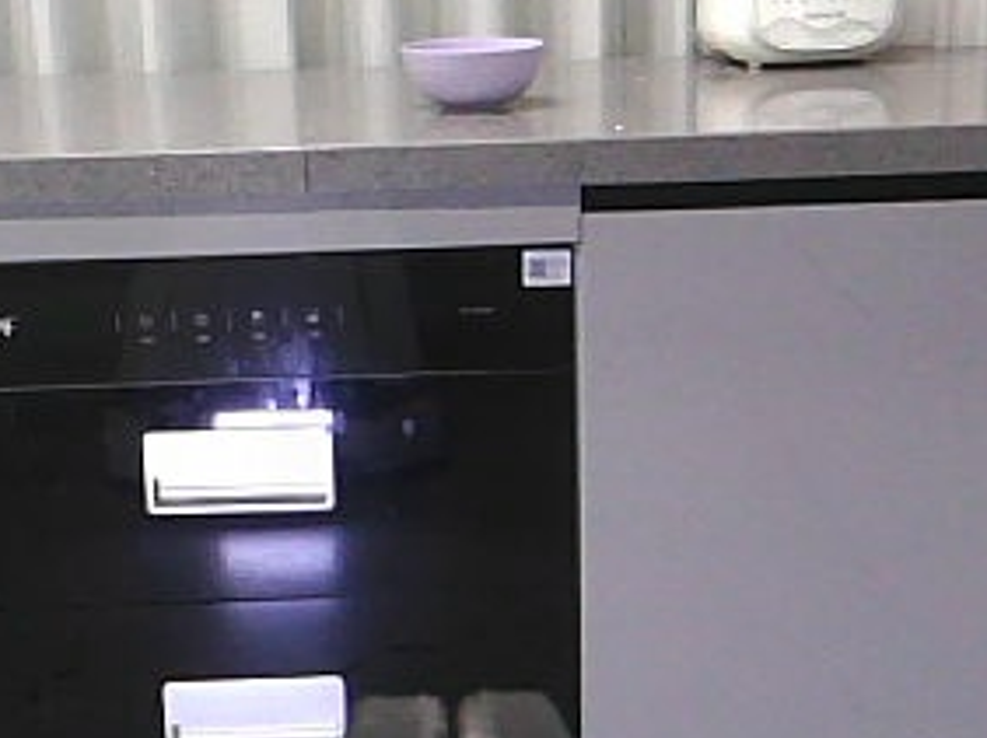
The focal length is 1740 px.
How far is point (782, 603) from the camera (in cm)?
155.0
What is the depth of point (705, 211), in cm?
144.1
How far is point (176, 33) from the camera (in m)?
2.037
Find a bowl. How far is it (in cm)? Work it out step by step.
Pixel: (474, 68)
Endpoints: (407, 75), (537, 75)
Span in pixels = 537 - 407 = 130 px
Real span ≈ 11.7 cm
Distance = focal length · real span / span in pixels = 1740 · 11.7 / 130 = 156.6 cm
